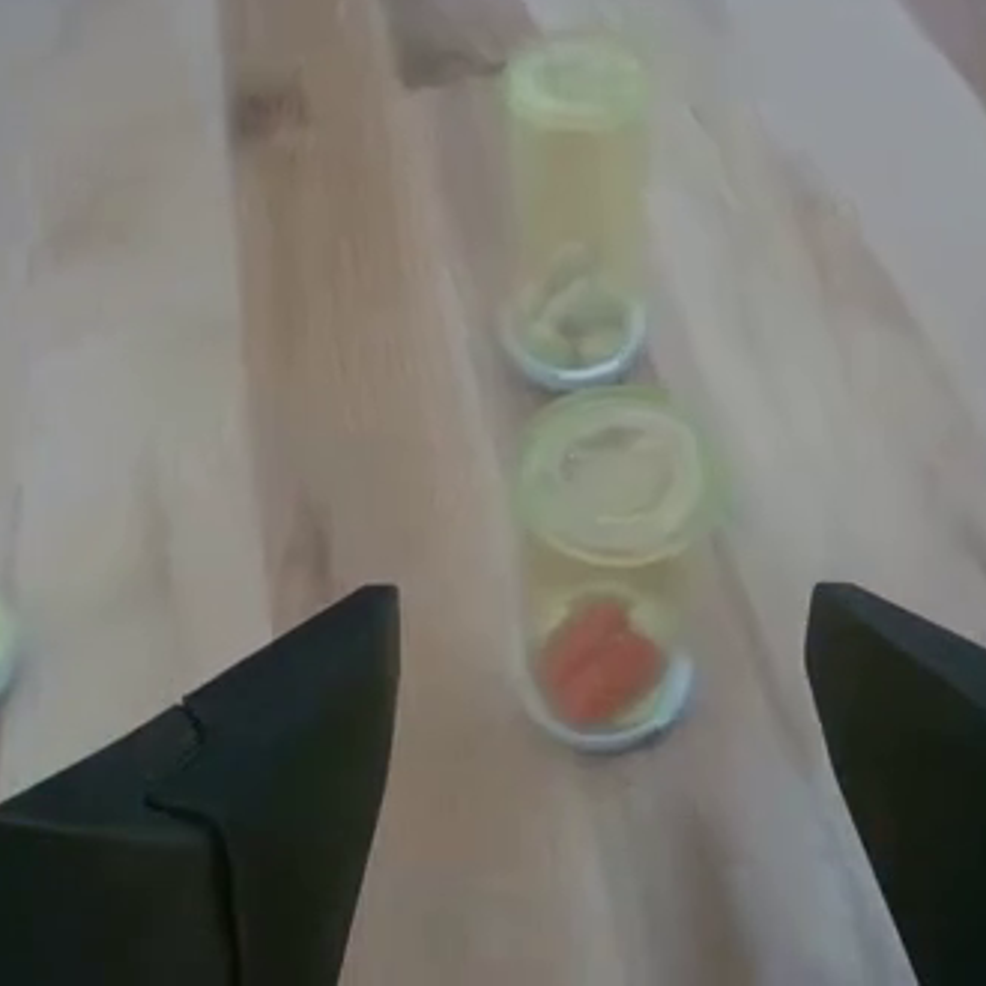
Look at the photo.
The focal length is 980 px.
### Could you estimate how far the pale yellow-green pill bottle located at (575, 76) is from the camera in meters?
0.144 meters

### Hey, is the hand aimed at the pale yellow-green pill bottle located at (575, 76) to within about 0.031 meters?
no

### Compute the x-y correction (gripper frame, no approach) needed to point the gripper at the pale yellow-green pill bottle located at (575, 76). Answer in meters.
0.002 meters left, then 0.057 meters up

